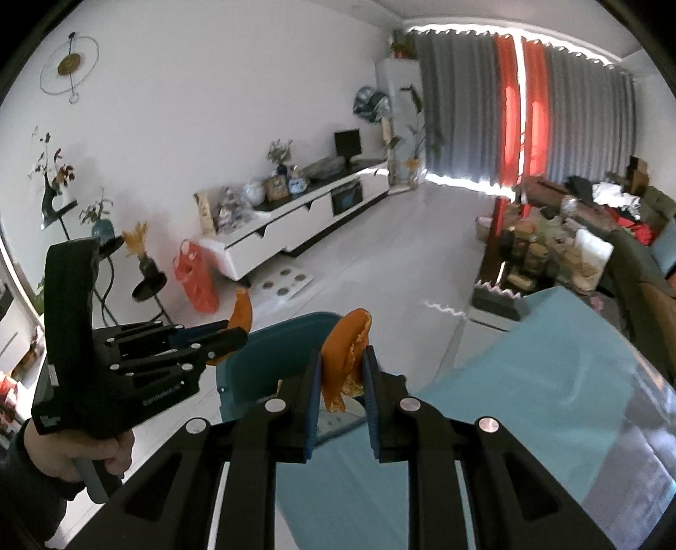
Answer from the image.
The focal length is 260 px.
### For my depth test, please say which of the spot at pixel 489,157 and the curled peel located at 344,359 is the farther object.
The spot at pixel 489,157

### Estimate the camera's range to the spot at pixel 428,225. I need it in centimetres.
224 cm

### I'd like the distance from the camera to the spot at pixel 481,130. I need it in centimetres.
260 cm

### What's the z-distance of the spot at pixel 420,128 from the camera? I need it in centimetres.
284 cm

### what depth is the spot at pixel 494,145 at
I need it in centimetres.
262 cm

### quick check: the spot at pixel 424,85 or the spot at pixel 317,220 closer to cam?
The spot at pixel 317,220

